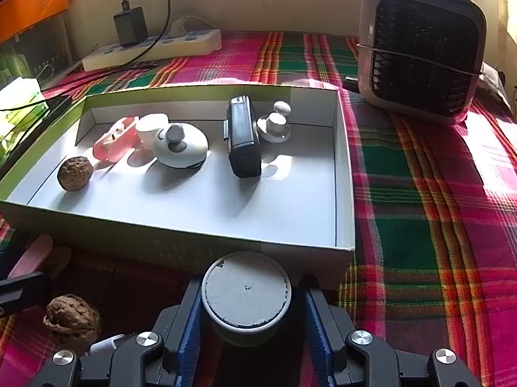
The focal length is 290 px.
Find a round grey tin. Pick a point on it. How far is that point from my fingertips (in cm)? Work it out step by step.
Where the fingertips would meet: at (252, 290), depth: about 12.9 cm
Round grey tin: at (247, 295), depth: about 10.4 cm
Forward = object depth - fingertip depth = 10.4 - 12.9 = -2.5 cm
Right of the fingertips: about -0.2 cm
Down from the fingertips: about -0.5 cm
Total distance = sqrt(forward^2 + right^2 + down^2) = sqrt((-2.5)^2 + (-0.2)^2 + (-0.5)^2) = 2.6 cm
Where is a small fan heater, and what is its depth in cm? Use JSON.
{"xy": [421, 47], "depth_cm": 18.1}
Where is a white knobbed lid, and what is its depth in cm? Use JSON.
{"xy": [180, 148], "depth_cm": 19.1}
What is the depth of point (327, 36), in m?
0.441
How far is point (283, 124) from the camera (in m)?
0.200
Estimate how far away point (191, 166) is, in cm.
19.7
